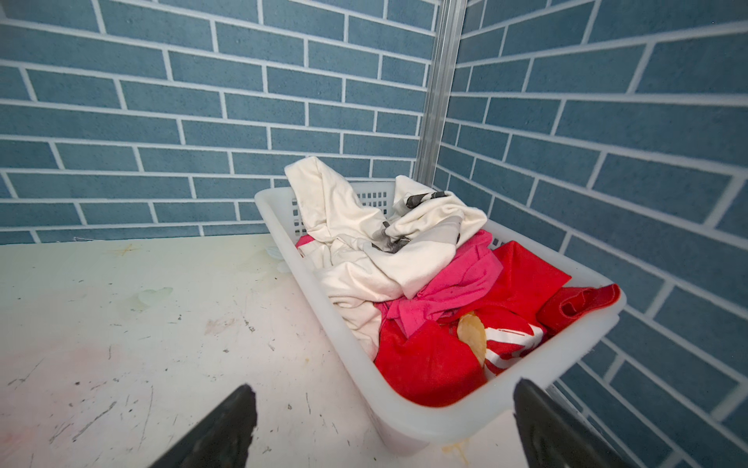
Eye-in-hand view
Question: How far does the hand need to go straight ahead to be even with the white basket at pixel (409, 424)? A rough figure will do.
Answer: about 1 centimetre

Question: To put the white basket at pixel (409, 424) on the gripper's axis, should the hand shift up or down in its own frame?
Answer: down

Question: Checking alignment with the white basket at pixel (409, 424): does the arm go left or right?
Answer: right

